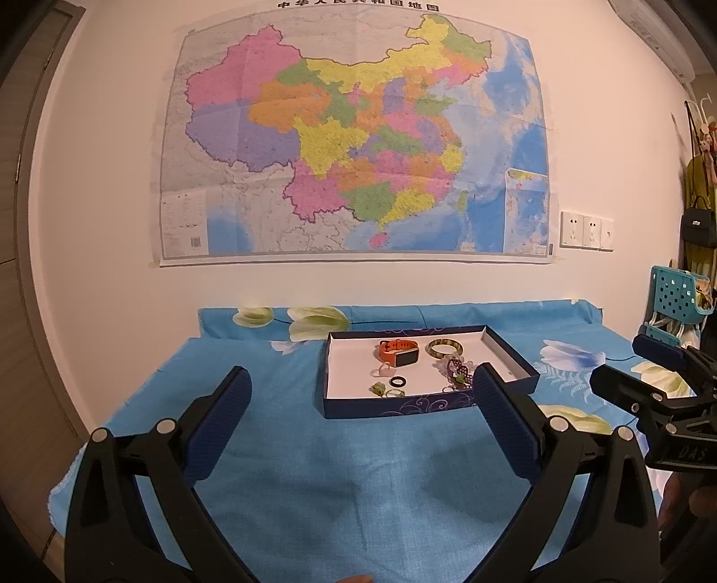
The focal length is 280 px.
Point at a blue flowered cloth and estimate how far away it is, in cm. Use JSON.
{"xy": [314, 498], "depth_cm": 19.2}
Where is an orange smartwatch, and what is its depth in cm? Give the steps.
Position in the image: (399, 353)
Edge pixels: (378, 353), (419, 353)
Size in pixels = 419 - 378 = 41 px
Real size ≈ 6.4 cm
Depth = focal length × real size / size in pixels = 280 × 6.4 / 41 = 43.7 cm
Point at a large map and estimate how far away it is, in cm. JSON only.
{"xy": [332, 128], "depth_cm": 46.7}
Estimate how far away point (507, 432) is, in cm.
7.5
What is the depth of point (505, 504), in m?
0.167
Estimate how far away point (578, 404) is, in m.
0.274
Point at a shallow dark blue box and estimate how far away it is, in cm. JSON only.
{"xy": [456, 399], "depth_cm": 30.9}
